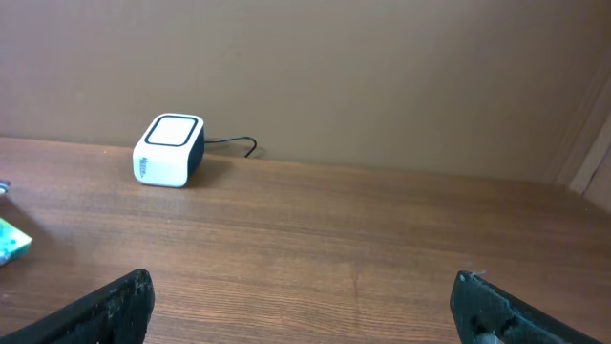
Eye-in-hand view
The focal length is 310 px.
In the photo, the white barcode scanner at (168, 151) is found to the left of the gripper.
The gap from the gripper tips to the teal box at (15, 242) is around 393 mm.
Along the tool axis, the white barcode scanner at (168, 151) sits beyond the tool tip by 382 mm.
